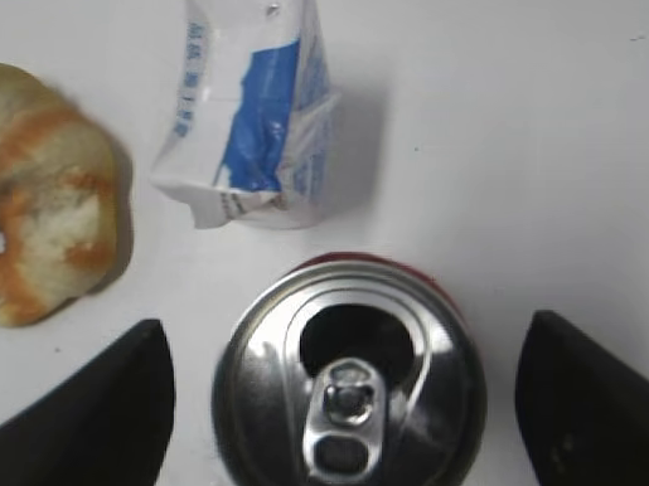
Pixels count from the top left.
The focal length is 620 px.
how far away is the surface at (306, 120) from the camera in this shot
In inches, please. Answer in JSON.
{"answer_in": 7.7}
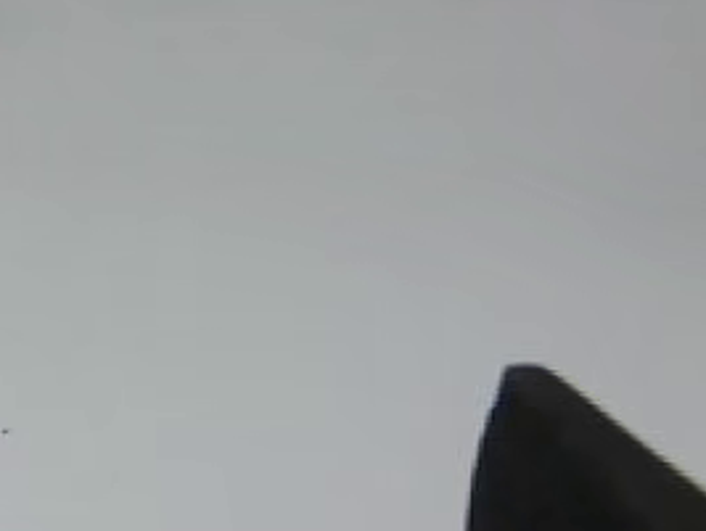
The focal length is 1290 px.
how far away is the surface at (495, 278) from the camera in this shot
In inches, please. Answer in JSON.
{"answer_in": 16.3}
